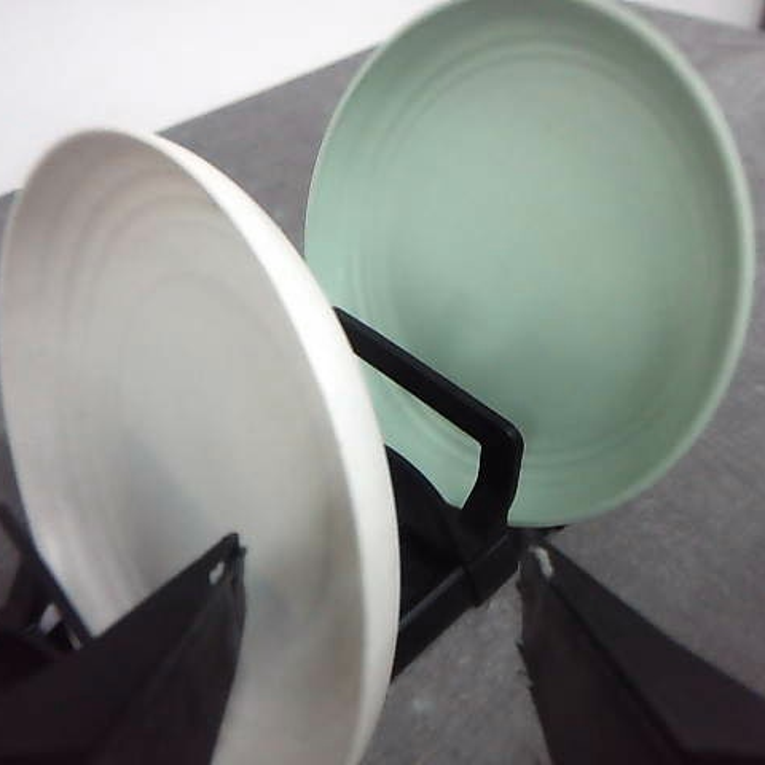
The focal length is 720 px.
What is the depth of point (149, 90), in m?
0.595
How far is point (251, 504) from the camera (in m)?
0.217
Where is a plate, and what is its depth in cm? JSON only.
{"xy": [528, 206], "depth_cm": 28.8}
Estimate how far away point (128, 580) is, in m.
0.271
